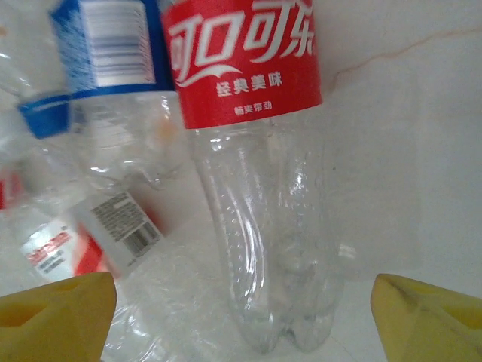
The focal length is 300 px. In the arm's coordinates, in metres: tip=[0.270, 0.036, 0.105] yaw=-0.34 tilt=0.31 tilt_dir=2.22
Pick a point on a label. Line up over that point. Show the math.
Label: pixel (245, 62)
Spot straight below the gripper: (280, 198)
Offset right in the picture ≈ -0.008 m
Offset up in the picture ≈ 0.068 m
Picture right, in the arm's axes = (cos(yaw), sin(yaw)) = (cos(-0.34), sin(-0.34)) = (0.943, -0.333)
Picture up, in the arm's axes = (-sin(yaw), cos(yaw)) = (0.333, 0.943)
Move = offset right × picture right + offset up × picture up = -0.008 × (0.943, -0.333) + 0.068 × (0.333, 0.943) = (0.015, 0.067) m
Goal = tip + move = (0.270, 0.036) + (0.015, 0.067) = (0.285, 0.103) m
Distance to move = √(0.015² + 0.067²) = 0.069 m
Lined up before moving (within 0.02 m)? 0.069 ≥ 0.02, so no
